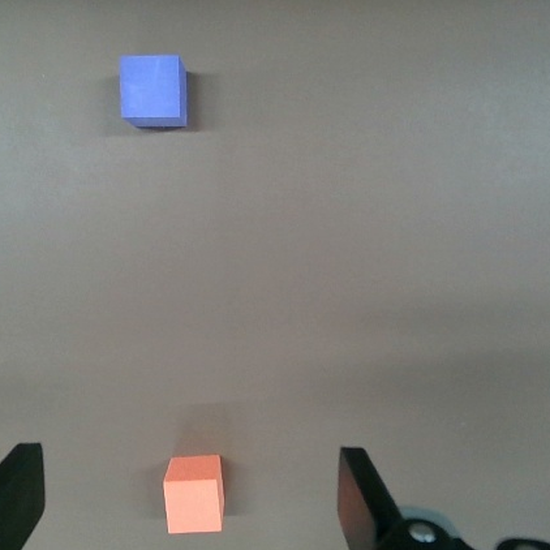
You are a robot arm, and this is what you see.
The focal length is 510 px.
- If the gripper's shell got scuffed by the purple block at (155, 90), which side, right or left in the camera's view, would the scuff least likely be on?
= right
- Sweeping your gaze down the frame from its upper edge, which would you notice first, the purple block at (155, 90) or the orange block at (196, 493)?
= the purple block
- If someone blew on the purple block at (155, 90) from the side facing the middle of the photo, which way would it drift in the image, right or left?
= left
